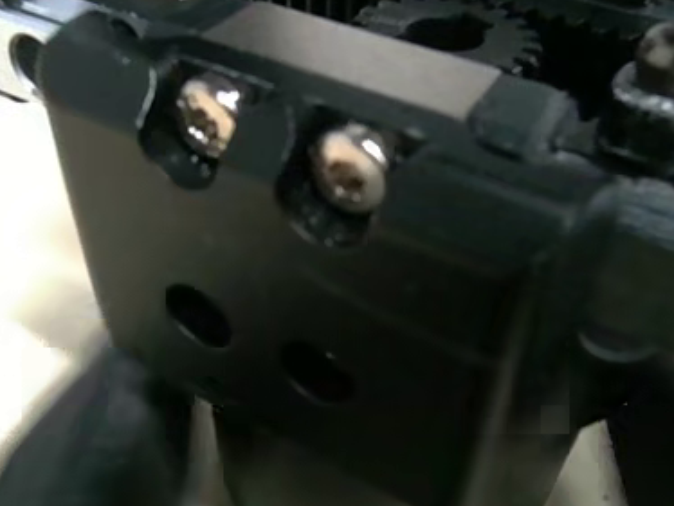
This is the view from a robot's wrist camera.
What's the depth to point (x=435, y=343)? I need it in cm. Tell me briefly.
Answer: About 5.0 centimetres.
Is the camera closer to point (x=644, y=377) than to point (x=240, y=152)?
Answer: No.
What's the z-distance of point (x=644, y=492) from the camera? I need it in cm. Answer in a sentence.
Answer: Its depth is about 7.4 centimetres.
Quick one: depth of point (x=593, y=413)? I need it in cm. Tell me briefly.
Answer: Roughly 7.4 centimetres.
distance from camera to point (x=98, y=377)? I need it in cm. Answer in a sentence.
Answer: It's roughly 7.0 centimetres from the lens.
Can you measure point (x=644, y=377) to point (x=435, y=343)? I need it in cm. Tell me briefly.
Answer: Around 3.5 centimetres, point to point.
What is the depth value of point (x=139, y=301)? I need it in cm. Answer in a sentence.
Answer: The camera is 6.3 centimetres from point (x=139, y=301).
